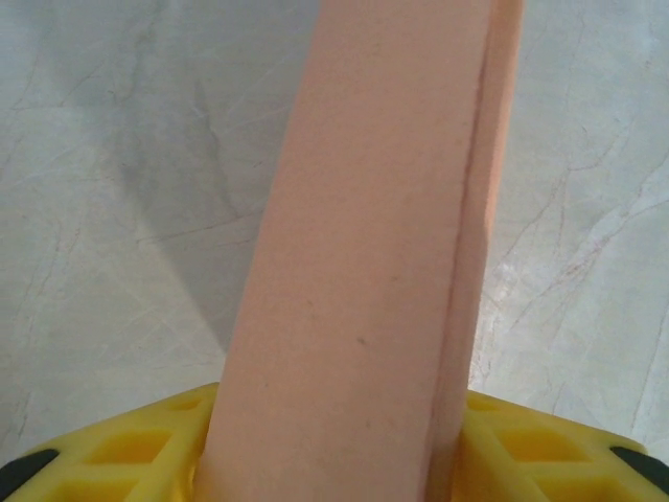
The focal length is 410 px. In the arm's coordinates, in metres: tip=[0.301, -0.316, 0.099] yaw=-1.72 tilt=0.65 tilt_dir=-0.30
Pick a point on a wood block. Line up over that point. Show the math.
Wood block: pixel (338, 407)
Going straight down, the gripper lands at: (332, 407)
Error right in the image ≈ -0.003 m
Error up in the image ≈ 0.006 m
Image right, in the arm's axes = (cos(yaw), sin(yaw)) = (cos(-1.72), sin(-1.72)) = (-0.149, -0.989)
Image up, in the arm's axes = (-sin(yaw), cos(yaw)) = (0.989, -0.149)
Move = error right × image right + error up × image up = -0.003 × (-0.149, -0.989) + 0.006 × (0.989, -0.149) = (0.006, 0.002) m
New position = tip + move = (0.301, -0.316) + (0.006, 0.002) = (0.307, -0.314) m
Length of the move = √(0.006² + 0.002²) = 0.006 m
Lined up before moving (within 0.02 m)? 0.006 < 0.02, so yes
